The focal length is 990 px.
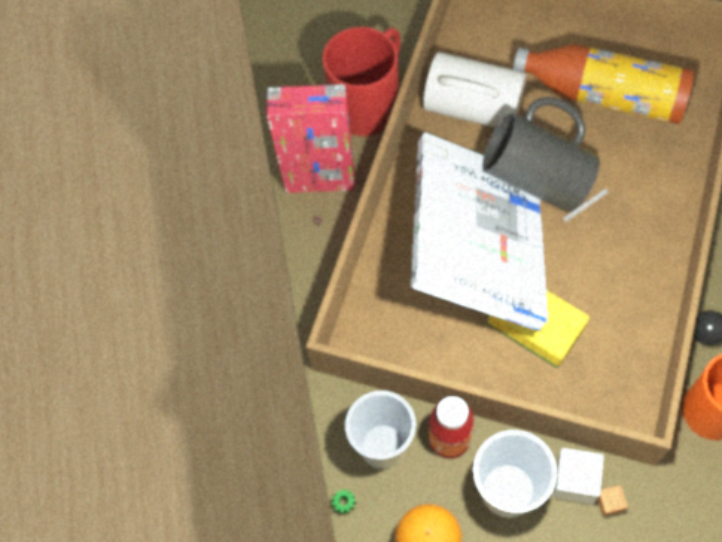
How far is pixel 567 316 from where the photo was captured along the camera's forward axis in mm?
1117

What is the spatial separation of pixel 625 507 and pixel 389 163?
0.498m

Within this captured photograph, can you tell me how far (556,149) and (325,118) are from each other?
0.258 m

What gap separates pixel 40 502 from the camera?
202.9 centimetres

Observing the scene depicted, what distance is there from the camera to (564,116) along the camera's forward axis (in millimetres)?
1272

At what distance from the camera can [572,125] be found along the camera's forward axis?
1266 mm

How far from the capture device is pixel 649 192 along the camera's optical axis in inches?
47.96

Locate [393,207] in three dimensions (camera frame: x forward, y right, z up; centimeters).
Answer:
(122.8, 4.1, 7.8)

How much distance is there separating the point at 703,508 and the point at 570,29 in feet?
2.153

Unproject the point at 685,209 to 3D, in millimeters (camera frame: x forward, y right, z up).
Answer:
(1206, 403, 77)

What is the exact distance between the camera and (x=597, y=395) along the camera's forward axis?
43.72 inches

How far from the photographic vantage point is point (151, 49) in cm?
250.1

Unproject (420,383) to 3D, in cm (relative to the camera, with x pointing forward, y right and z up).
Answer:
(106.9, 6.5, -12.2)

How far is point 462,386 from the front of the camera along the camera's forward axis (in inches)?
41.31

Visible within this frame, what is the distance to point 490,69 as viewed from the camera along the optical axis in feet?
4.014

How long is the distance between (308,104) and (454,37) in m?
0.328
